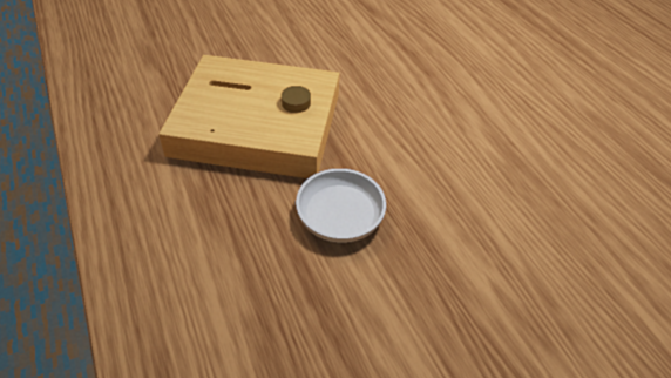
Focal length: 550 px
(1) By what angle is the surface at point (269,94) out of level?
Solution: 0°
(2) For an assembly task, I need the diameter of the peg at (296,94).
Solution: 0.031 m
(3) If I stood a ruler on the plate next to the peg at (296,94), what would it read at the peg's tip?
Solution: 0.011 m
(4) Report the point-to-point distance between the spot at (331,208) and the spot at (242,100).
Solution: 0.157 m
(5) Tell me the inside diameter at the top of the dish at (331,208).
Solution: 0.078 m
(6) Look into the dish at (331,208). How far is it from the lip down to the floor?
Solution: 0.014 m
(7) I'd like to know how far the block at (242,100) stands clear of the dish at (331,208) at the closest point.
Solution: 0.007 m
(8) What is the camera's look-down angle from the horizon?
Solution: 49°
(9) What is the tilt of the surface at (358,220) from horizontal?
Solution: 0°
